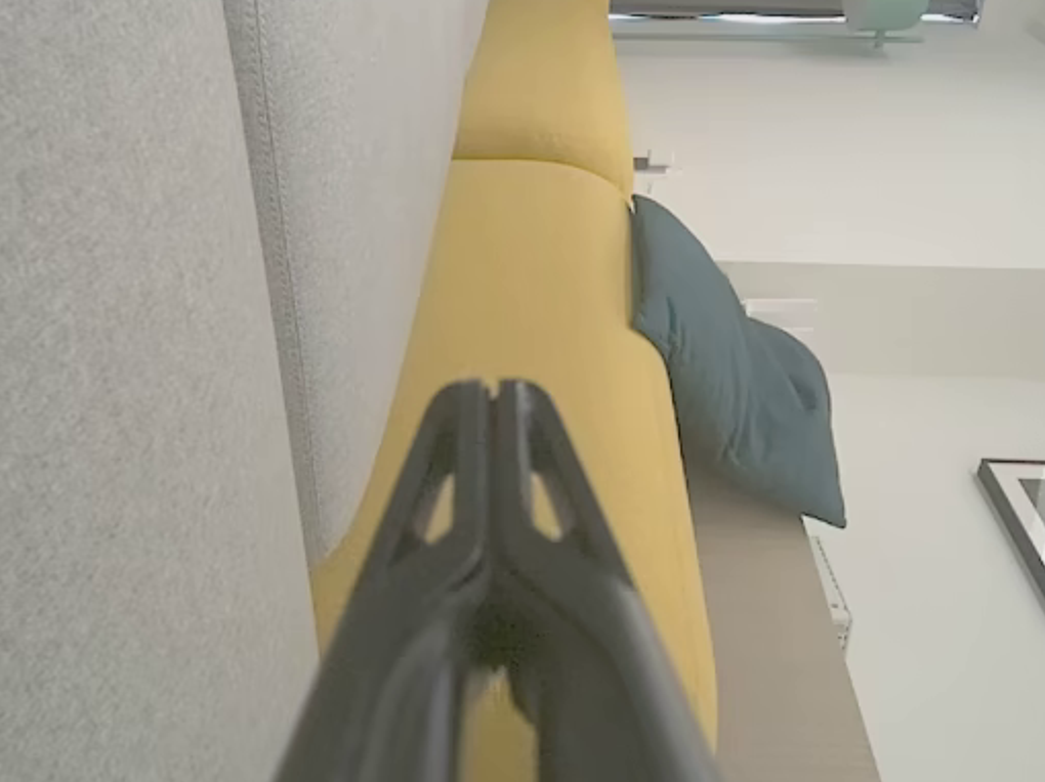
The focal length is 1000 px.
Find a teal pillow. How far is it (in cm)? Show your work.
Pixel: (738, 375)
Edge pixels: (677, 218), (795, 513)
Apparent size = √((795 − 677)² + (513 − 218)²) = 318 px
Actual size ≈ 47.3 cm
Depth = focal length × actual size ÷ apparent size = 1000 × 47.3 ÷ 318 = 148.7 cm
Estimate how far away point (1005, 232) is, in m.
2.195
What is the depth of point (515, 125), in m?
1.838
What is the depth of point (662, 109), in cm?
288.4
